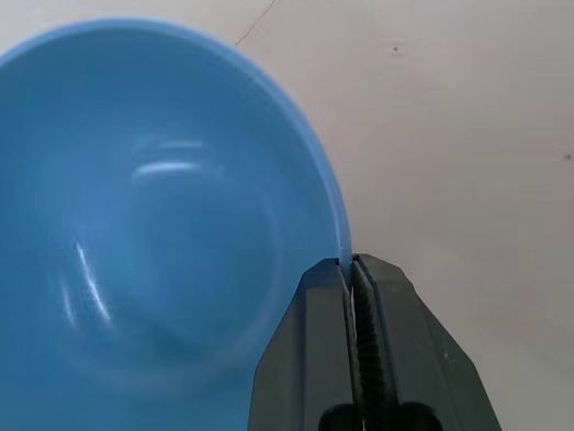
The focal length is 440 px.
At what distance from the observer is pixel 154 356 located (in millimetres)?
143

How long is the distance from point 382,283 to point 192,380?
8.7 centimetres

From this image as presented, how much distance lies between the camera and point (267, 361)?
6.4 cm

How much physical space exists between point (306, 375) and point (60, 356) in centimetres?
11.3

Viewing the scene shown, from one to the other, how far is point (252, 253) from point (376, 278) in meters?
0.064

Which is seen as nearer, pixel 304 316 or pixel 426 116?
pixel 304 316

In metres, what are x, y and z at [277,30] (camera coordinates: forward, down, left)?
(0.207, -0.088, 0.004)

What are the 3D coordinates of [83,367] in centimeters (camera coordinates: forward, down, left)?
(14.1, 5.0, 6.6)

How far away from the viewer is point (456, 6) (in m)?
0.172

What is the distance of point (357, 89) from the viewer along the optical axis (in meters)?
0.179

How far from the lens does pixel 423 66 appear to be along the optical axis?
6.68 inches

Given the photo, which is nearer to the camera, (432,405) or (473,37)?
(432,405)

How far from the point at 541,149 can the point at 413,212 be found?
1.81 inches

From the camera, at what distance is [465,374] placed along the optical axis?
2.41 inches

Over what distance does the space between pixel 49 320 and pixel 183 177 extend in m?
0.065

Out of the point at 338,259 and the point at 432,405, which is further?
the point at 338,259

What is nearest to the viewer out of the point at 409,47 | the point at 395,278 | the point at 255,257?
the point at 395,278

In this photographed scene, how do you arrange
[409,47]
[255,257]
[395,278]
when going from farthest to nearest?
[409,47]
[255,257]
[395,278]

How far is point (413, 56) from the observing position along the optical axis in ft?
0.569

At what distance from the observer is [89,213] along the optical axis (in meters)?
0.148

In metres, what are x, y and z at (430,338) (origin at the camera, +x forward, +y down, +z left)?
(0.065, 0.019, -0.022)

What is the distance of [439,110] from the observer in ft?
0.523
